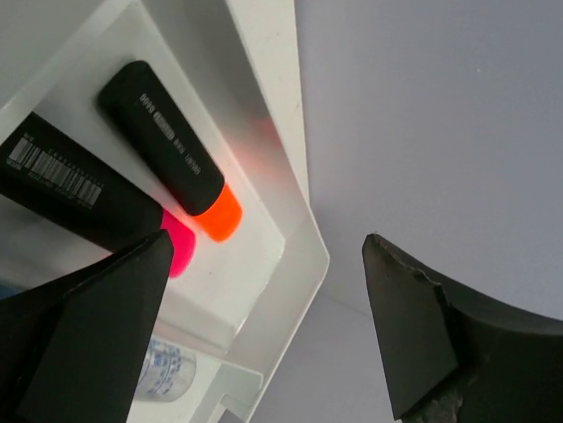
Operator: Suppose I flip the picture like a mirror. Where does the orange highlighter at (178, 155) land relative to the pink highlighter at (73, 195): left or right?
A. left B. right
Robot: A
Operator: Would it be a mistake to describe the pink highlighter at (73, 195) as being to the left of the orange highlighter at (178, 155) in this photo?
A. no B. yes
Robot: A
